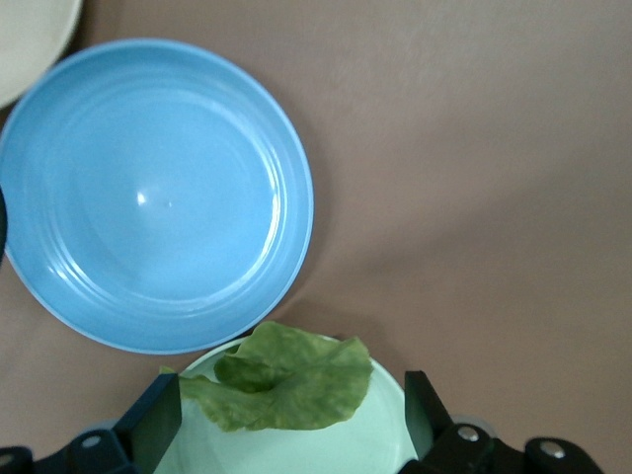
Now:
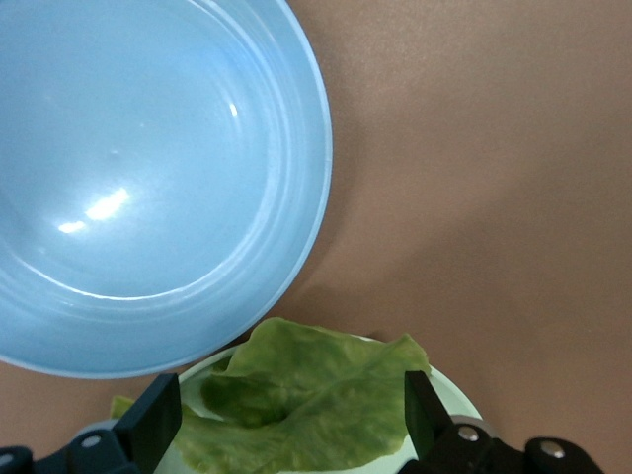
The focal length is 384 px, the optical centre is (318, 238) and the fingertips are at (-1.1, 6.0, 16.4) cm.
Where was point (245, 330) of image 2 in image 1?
[250, 327]
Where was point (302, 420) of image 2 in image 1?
[283, 391]
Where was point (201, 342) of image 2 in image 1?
[219, 333]
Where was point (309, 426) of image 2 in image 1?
[288, 396]
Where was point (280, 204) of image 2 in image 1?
[278, 243]
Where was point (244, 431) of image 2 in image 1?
[244, 394]
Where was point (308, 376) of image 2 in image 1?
[289, 361]
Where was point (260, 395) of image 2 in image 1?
[255, 372]
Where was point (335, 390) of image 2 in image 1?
[307, 372]
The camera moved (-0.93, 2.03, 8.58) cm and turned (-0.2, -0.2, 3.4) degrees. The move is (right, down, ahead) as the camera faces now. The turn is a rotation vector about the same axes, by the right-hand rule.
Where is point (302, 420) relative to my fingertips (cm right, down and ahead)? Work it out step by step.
Same point in image 1: (283, 391)
Lens distortion: small
Without the rotation = (283, 391) rotated by (0.2, 0.2, -3.4) degrees = (293, 391)
Parallax in y = 391 - 420 = -29 px
Pixels from centre = 391 - 238 = 153 px
Depth = (focal length * move down - pixels from centre * move ahead) / parallax = (384 * 2.03 - 153 * 8.58) / (-29) = (779.52 - 1312.74) / (-29) = -533.22 / (-29) = 18.4 cm
Right of the camera = (x - centre x) * depth / focal length = (302 - 318) * 18.4 / 384 = -0.8 cm
Down from the camera = (y - centre y) * depth / focal length = (420 - 238) * 18.4 / 384 = 8.7 cm
Offset = (right, down, depth) - fingertips = (-0.8, 8.7, 18.4) - (-1.1, 6.0, 16.4) = (0.3, 2.7, 2.0) cm
Between the fingers? no
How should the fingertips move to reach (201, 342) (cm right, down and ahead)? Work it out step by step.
Same point in image 1: (219, 333)
Lens distortion: small
Without the rotation = (219, 333) rotated by (0.2, 0.2, -3.4) degrees = (226, 337)
Parallax in x = 226 - 201 = 25 px
Pixels from centre = 226 - 318 = -92 px
Depth = (focal length * move right - pixels from centre * move ahead) / parallax = (384 * (-0.93) - (-92) * 8.58) / 25 = (-357.12 - (-789.36)) / 25 = 432.24 / 25 = 17.3 cm
Right of the camera = (x - centre x) * depth / focal length = (201 - 318) * 17.3 / 384 = -5.3 cm
Down from the camera = (y - centre y) * depth / focal length = (342 - 238) * 17.3 / 384 = 4.7 cm
Offset = (right, down, depth) - fingertips = (-5.3, 4.7, 17.3) - (-1.1, 6.0, 16.4) = (-4.2, -1.3, 0.9) cm
Between the fingers? maybe
